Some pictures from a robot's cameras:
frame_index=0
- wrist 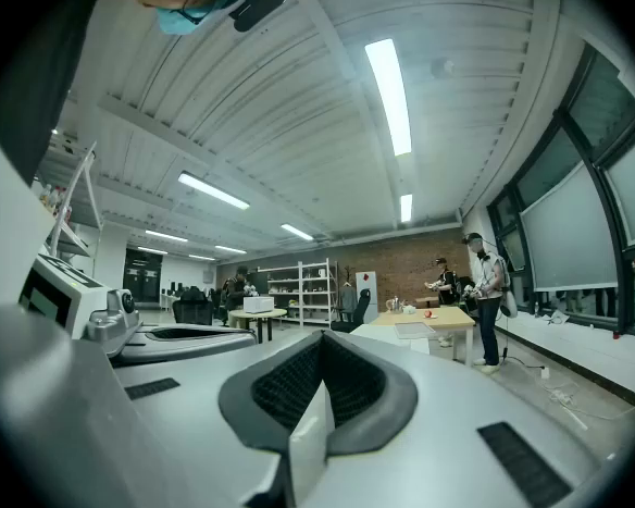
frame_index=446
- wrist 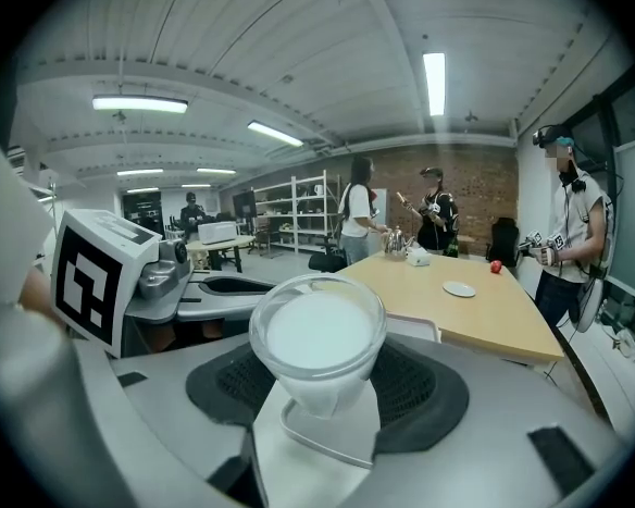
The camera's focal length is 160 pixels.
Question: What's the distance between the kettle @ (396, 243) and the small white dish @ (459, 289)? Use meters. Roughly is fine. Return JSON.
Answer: {"value_m": 0.5}

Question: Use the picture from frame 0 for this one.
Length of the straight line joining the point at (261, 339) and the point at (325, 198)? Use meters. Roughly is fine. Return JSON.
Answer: {"value_m": 2.8}

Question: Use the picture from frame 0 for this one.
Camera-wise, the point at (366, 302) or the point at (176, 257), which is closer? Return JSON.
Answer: {"value": "point at (366, 302)"}

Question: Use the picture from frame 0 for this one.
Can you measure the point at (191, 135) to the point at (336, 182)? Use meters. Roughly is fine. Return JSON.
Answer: {"value_m": 2.2}

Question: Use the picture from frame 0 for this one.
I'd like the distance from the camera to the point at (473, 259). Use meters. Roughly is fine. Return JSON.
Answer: {"value_m": 3.1}

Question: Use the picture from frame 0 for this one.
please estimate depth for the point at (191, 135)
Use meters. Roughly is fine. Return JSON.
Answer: {"value_m": 1.4}

